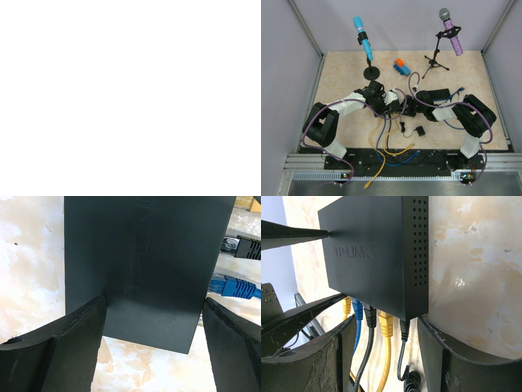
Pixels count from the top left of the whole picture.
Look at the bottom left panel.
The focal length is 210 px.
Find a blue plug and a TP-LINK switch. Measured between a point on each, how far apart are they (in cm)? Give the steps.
Blue plug: at (232, 287), depth ≈ 14.4 cm
TP-LINK switch: at (147, 241), depth ≈ 12.9 cm
Offset in the image plane ≈ 6.5 cm
Depth offset = 14.4 - 12.9 = 1.5 cm
Straight-line distance = √(offset in the image plane² + depth offset²) = √(6.5² + 1.5²) = 6.7 cm
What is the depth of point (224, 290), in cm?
14.5
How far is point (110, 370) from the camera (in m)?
0.215
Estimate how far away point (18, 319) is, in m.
0.203
